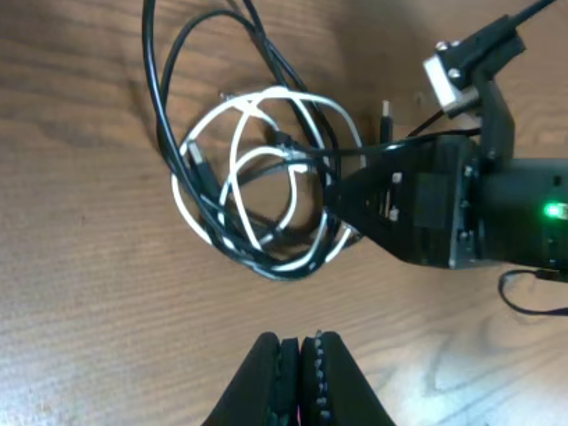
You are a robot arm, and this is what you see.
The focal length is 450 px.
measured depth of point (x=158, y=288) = 0.249 m.
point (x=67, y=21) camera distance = 0.225 m.
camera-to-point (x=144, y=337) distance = 0.242 m.
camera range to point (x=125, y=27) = 0.244 m.
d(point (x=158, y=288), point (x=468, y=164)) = 0.173 m.
